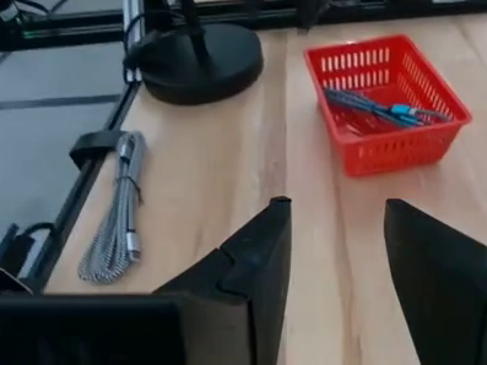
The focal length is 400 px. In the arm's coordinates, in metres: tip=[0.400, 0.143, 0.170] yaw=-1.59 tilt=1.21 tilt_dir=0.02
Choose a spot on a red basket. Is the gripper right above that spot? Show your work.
Red basket: at (387, 108)
Where the gripper would land: below the picture
Gap right in the picture: about 0.058 m
Gap up in the picture: about 0.244 m
Picture right, in the arm's axes = (cos(yaw), sin(yaw)) = (cos(-1.59), sin(-1.59)) = (-0.019, -1.000)
Picture up, in the arm's axes = (-sin(yaw), cos(yaw)) = (1.000, -0.019)
Move = gap right * picture right + gap up * picture up = 0.058 * (-0.019, -1.000) + 0.244 * (1.000, -0.019) = (0.243, -0.063) m
Goal = tip + move = (0.400, 0.143) + (0.243, -0.063) = (0.643, 0.080) m
Distance to move = sqrt(0.243^2 + (-0.063)^2) = 0.251 m
Lined up (within 0.02 m)? 0.251 >= 0.02, so no
